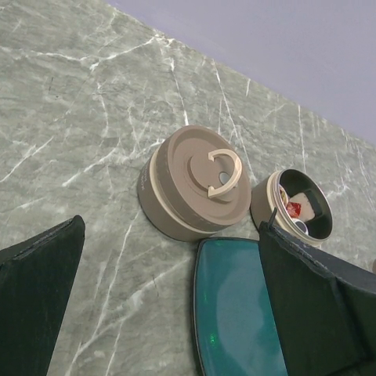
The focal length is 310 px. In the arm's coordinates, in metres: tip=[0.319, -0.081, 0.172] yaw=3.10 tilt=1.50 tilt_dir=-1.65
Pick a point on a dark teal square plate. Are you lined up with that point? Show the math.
Dark teal square plate: at (234, 313)
Where the gripper would land if lowered vertically: (76, 300)
Offset right in the image: about 0.161 m
Offset up in the image: about 0.008 m (as if seen from straight overhead; perspective puts the point's pixel below the landing spot)
Image right, in the arm's axes = (cos(yaw), sin(yaw)) = (cos(3.10), sin(3.10)) = (-0.999, 0.042)
Image up, in the arm's axes = (-sin(yaw), cos(yaw)) = (-0.042, -0.999)
Move = offset right * image right + offset up * image up = 0.161 * (-0.999, 0.042) + 0.008 * (-0.042, -0.999) = (-0.161, -0.001) m
Target = tip + move = (0.319, -0.081) + (-0.161, -0.001) = (0.158, -0.082) m
Distance to move = sqrt((-0.161)^2 + (-0.001)^2) = 0.161 m
Lined up (within 0.02 m)? 0.161 >= 0.02, so no
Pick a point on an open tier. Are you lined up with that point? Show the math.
Open tier: at (263, 205)
Where the gripper would land if lowered vertically: (76, 300)
Offset right in the image: about 0.206 m
Offset up in the image: about 0.146 m
Image right, in the arm's axes = (cos(yaw), sin(yaw)) = (cos(3.10), sin(3.10)) = (-0.999, 0.042)
Image up, in the arm's axes = (-sin(yaw), cos(yaw)) = (-0.042, -0.999)
Move = offset right * image right + offset up * image up = 0.206 * (-0.999, 0.042) + 0.146 * (-0.042, -0.999) = (-0.212, -0.137) m
Target = tip + move = (0.319, -0.081) + (-0.212, -0.137) = (0.107, -0.218) m
Distance to move = sqrt((-0.212)^2 + (-0.137)^2) = 0.252 m
Lined up (within 0.02 m)? 0.252 >= 0.02, so no
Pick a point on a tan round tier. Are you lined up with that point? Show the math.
Tan round tier: at (195, 184)
Where the gripper would land if lowered vertically: (76, 300)
Offset right in the image: about 0.077 m
Offset up in the image: about 0.111 m
Image right, in the arm's axes = (cos(yaw), sin(yaw)) = (cos(3.10), sin(3.10)) = (-0.999, 0.042)
Image up, in the arm's axes = (-sin(yaw), cos(yaw)) = (-0.042, -0.999)
Move = offset right * image right + offset up * image up = 0.077 * (-0.999, 0.042) + 0.111 * (-0.042, -0.999) = (-0.082, -0.108) m
Target = tip + move = (0.319, -0.081) + (-0.082, -0.108) = (0.237, -0.189) m
Distance to move = sqrt((-0.082)^2 + (-0.108)^2) = 0.136 m
Lined up (within 0.02 m)? 0.136 >= 0.02, so no
